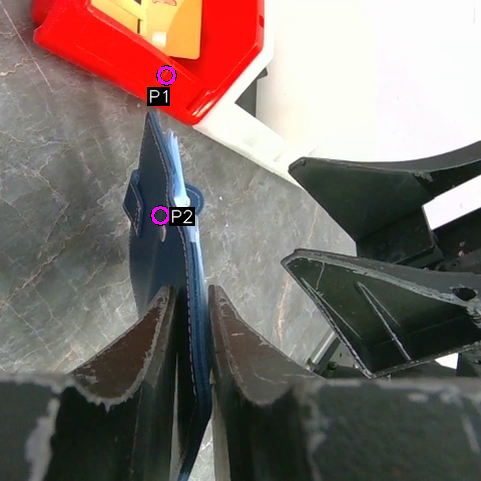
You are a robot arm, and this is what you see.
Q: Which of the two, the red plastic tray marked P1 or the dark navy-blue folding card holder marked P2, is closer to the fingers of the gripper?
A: The closer one is the dark navy-blue folding card holder.
